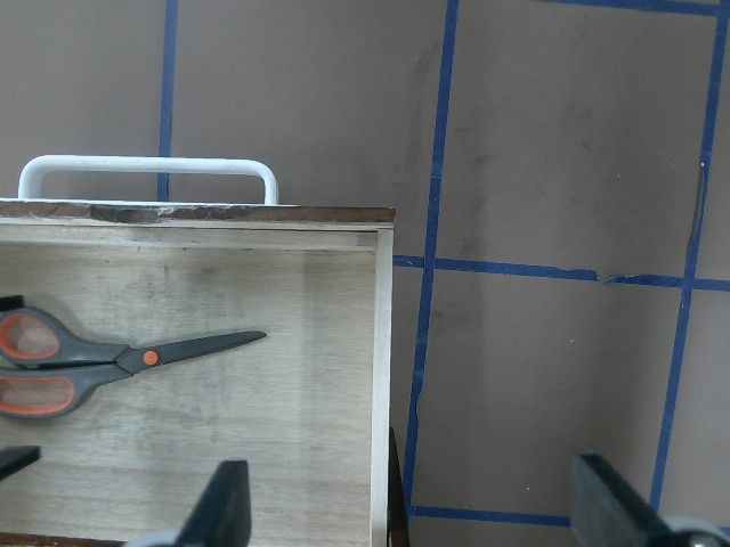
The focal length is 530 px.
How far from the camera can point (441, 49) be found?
18.10 inches

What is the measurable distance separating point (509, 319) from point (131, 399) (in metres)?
0.32

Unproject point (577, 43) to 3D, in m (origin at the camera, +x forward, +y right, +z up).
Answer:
(0.459, 0.180, 0.198)

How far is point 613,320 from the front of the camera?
0.48 m

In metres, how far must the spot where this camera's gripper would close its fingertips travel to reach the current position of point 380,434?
0.17

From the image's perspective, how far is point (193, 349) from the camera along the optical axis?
0.37m

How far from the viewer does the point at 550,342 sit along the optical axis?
485mm

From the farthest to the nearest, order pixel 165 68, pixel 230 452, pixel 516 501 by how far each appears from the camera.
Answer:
1. pixel 516 501
2. pixel 165 68
3. pixel 230 452

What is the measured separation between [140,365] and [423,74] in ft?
1.08

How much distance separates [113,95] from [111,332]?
8.82 inches

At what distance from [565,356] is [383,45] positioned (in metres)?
0.32

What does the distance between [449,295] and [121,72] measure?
0.35 metres

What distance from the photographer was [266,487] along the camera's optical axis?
366 mm

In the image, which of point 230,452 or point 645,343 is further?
point 645,343

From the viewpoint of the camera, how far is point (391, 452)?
1.417ft

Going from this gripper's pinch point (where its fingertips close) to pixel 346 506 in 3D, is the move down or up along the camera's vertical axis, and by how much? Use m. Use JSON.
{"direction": "down", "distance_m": 0.105}

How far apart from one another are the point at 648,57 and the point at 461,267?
24.5cm

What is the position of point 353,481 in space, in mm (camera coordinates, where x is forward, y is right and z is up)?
(367, -13, -147)

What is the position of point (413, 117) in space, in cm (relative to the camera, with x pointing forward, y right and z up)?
(46.5, 3.7, 13.4)

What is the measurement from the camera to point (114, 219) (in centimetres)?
32.4

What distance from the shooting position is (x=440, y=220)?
474 millimetres

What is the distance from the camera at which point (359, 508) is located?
367mm

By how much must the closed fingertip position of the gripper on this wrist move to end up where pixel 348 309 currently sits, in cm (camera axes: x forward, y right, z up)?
(21.0, -2.7, 3.2)

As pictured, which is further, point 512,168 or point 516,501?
point 516,501

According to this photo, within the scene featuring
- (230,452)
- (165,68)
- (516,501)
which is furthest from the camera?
(516,501)

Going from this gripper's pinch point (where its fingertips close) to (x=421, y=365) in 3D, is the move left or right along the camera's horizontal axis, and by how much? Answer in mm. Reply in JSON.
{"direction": "right", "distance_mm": 35}

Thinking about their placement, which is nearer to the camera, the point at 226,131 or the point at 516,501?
the point at 226,131
